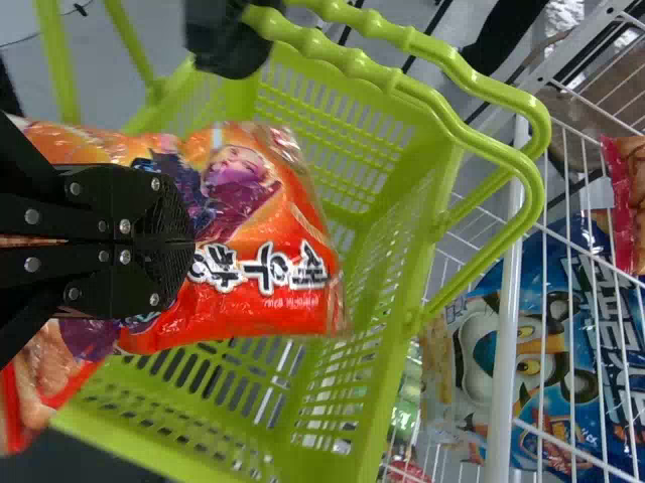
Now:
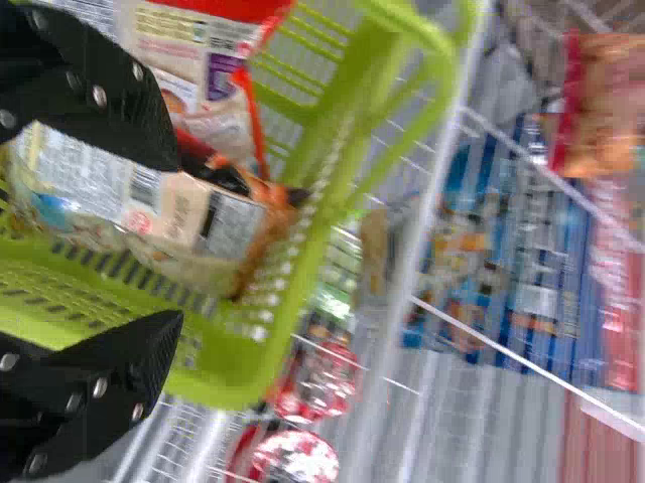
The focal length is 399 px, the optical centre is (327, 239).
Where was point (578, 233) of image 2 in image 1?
out of view
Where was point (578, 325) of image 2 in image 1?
out of view
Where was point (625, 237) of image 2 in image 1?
out of view
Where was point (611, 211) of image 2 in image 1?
out of view
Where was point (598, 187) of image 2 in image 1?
out of view
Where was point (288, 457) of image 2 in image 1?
out of view
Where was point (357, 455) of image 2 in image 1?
out of view
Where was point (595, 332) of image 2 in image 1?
out of view
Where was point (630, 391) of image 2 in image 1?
out of view
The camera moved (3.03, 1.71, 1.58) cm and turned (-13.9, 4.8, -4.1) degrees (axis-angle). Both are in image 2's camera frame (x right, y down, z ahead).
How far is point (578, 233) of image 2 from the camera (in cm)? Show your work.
Match in image 1: out of view, so can't triangulate
Depth by eye ≈ 36.7 cm
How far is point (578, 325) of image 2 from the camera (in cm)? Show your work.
Match in image 1: out of view, so can't triangulate
Depth by eye ≈ 34.7 cm
